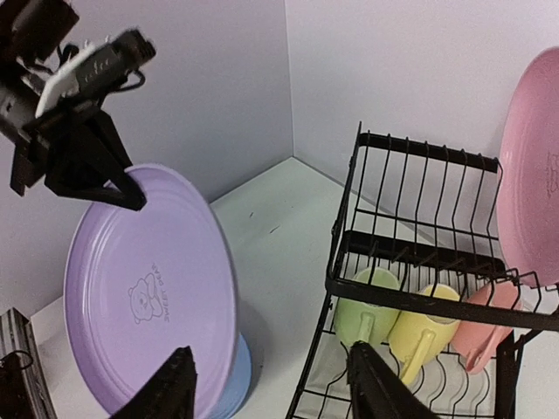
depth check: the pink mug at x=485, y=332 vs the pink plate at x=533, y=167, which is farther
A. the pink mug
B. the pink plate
A
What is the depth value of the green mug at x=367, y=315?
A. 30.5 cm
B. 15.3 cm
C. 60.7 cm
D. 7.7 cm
A
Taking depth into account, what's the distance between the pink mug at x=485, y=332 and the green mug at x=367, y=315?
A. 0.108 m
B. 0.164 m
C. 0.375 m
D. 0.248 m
B
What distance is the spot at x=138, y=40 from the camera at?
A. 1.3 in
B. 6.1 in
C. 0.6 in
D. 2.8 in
B
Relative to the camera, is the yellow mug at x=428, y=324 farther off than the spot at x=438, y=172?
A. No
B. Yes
A
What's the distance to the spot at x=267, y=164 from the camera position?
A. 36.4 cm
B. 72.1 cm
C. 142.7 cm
B
